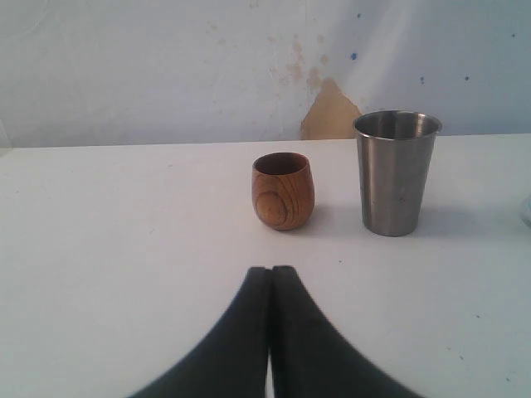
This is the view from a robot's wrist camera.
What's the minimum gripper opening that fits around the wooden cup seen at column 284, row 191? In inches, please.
2.7 in
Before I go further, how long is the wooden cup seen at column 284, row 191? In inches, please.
3.8 in
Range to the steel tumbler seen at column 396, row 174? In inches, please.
15.7 in
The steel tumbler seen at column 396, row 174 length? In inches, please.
5.4 in
